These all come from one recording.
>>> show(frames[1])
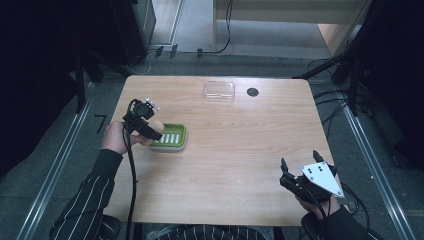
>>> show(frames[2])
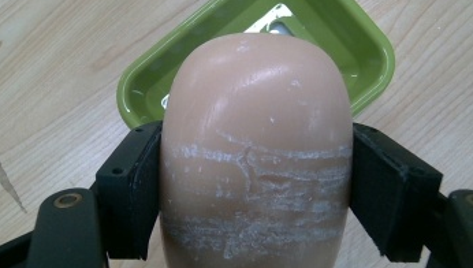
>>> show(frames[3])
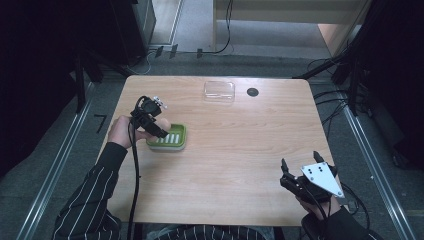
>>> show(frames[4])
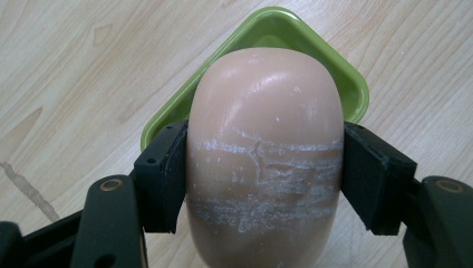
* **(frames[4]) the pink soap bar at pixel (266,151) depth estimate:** 68mm.
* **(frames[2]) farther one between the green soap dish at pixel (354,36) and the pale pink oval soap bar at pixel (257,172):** The green soap dish.
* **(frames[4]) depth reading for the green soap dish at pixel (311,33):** 149mm.
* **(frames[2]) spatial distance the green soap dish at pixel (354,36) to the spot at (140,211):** 153mm.
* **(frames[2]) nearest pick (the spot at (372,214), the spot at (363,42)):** The spot at (372,214).
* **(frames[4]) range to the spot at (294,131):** 68mm.
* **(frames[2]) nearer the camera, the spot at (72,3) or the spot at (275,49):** The spot at (275,49).
